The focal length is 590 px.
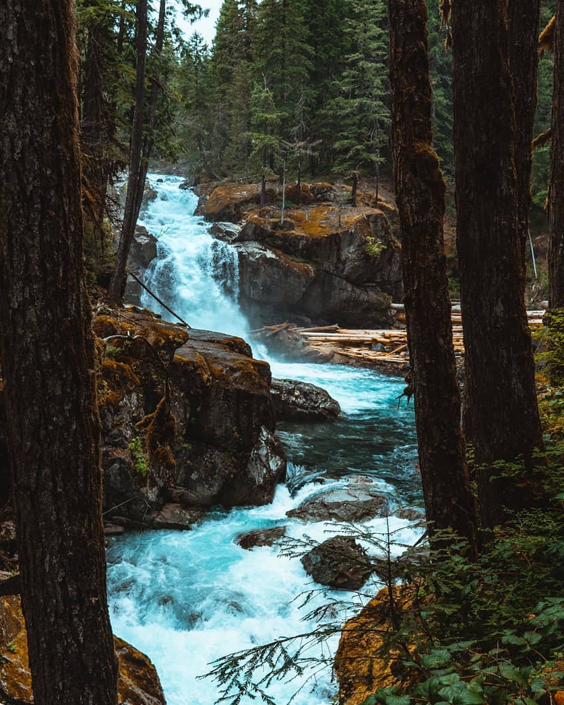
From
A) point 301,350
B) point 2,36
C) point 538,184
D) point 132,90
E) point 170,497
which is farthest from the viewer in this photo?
point 538,184

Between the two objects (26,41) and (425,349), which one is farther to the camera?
(425,349)

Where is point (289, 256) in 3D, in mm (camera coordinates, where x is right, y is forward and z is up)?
(315, 26444, 4276)

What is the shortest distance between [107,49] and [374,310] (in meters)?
16.3

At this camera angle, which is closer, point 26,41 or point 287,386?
point 26,41

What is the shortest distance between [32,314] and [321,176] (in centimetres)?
3437

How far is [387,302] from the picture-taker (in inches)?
1061

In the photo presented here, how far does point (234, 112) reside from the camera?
3812cm

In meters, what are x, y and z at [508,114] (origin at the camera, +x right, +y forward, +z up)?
(1.45, 3.89, 1.53)

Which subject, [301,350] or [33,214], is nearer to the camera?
[33,214]

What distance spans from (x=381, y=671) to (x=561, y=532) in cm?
129

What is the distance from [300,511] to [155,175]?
129 ft

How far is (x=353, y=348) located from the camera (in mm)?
23381

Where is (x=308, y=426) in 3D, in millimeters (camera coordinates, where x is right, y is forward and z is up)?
(681, 15289, -1889)

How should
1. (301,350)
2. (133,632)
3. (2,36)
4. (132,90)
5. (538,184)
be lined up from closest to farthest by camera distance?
1. (2,36)
2. (133,632)
3. (132,90)
4. (301,350)
5. (538,184)

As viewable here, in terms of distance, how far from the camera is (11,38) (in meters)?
2.36

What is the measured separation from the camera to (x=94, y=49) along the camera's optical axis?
13.0m

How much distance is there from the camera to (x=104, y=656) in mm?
2750

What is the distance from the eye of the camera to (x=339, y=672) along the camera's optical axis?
3.30m

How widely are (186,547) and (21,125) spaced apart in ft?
26.2

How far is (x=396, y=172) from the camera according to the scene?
388 centimetres

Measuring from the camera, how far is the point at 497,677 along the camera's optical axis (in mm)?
2156

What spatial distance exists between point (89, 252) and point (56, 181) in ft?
35.6
